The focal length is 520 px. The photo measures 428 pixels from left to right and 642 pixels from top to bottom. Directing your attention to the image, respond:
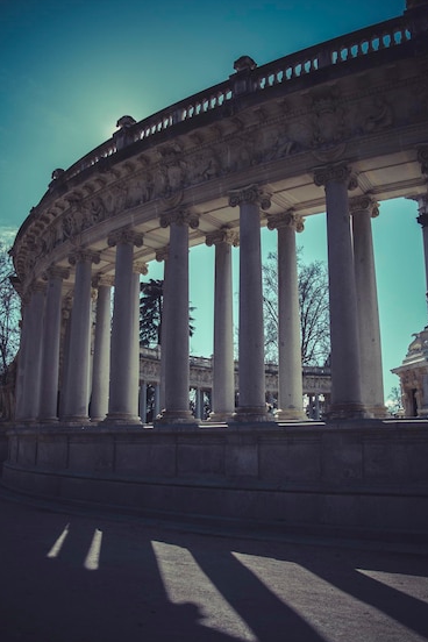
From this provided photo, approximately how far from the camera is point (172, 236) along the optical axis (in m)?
24.3

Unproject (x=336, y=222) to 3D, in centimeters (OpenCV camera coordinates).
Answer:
(466, -373, 1986)

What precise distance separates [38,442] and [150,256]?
1199cm

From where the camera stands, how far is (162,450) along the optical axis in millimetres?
21392

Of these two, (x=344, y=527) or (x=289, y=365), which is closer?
(x=344, y=527)

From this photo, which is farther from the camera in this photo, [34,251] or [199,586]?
[34,251]

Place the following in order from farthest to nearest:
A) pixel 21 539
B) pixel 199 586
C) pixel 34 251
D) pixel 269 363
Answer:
pixel 269 363 → pixel 34 251 → pixel 21 539 → pixel 199 586

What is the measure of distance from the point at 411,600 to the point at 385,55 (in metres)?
17.4

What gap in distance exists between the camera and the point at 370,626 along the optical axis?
8355mm

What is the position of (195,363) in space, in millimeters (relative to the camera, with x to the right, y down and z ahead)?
(-1996, 4710, 58191)

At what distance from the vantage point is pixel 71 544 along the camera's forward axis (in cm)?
1470

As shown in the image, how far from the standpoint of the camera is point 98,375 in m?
32.6

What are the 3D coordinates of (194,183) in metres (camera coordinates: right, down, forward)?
(-0.88, -6.36, 24.22)

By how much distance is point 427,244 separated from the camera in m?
32.5

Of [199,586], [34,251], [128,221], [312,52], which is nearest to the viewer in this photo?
[199,586]

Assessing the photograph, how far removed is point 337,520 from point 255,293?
9125 millimetres

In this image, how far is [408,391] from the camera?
1060 inches

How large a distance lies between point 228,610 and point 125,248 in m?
20.5

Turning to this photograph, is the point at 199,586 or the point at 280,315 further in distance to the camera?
the point at 280,315

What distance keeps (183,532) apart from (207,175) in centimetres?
1508

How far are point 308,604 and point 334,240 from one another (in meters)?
13.4

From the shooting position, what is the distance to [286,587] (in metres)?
10.7

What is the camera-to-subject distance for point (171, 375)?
22826mm
